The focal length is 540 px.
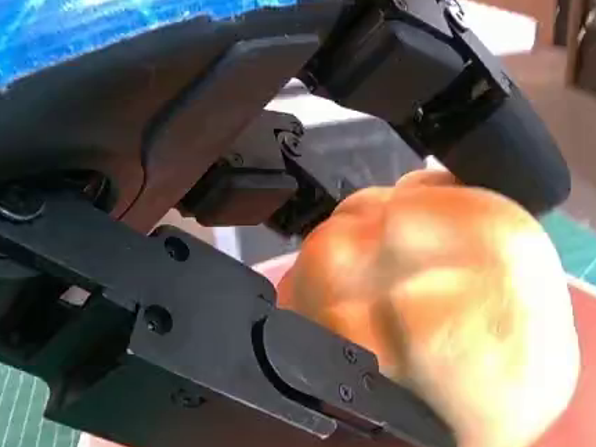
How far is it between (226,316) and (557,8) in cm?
334.8

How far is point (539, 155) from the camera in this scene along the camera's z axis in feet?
0.420

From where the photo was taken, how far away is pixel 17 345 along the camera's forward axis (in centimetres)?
6.8

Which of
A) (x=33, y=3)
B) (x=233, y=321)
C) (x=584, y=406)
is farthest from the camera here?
(x=584, y=406)

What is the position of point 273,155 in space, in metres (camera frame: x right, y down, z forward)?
(-0.007, -0.018, 0.143)

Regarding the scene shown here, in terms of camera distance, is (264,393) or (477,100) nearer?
(264,393)

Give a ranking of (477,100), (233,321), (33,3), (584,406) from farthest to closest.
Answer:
1. (584,406)
2. (477,100)
3. (233,321)
4. (33,3)

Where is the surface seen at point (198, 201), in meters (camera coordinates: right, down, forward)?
(-0.025, -0.005, 0.136)

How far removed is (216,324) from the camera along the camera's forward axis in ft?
0.239

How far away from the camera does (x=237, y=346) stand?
0.073 metres

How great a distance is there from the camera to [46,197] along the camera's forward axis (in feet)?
0.212

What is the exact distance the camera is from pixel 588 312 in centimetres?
19.1

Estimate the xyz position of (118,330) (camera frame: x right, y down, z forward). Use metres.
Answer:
(-0.022, 0.013, 0.066)

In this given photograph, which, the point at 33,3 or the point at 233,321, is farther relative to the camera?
the point at 233,321

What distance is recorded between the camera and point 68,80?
5.5 cm

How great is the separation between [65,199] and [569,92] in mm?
3479

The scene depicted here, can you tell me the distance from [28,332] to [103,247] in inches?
0.60

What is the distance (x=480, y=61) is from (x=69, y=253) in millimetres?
90

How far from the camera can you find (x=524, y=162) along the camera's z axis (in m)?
0.127

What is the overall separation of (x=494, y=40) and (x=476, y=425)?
1.041 m

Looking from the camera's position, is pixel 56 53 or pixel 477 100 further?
pixel 477 100

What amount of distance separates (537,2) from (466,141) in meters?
3.279

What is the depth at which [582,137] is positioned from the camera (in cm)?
253.4
